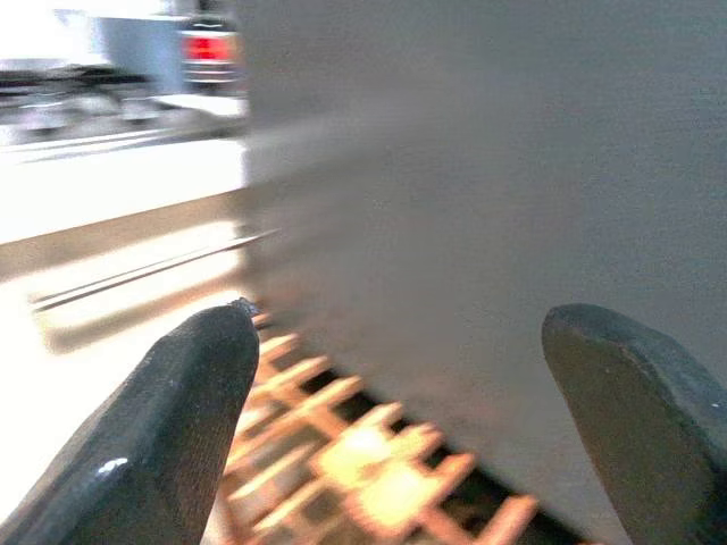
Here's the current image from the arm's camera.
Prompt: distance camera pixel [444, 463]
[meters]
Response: 0.335 m

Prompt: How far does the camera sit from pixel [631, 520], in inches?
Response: 2.9 in

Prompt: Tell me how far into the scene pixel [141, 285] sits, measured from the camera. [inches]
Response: 16.2 in

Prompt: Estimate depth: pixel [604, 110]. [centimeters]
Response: 19.3 cm

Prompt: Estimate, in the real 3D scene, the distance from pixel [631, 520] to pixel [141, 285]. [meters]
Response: 0.416 m

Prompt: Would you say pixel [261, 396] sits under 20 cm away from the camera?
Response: no

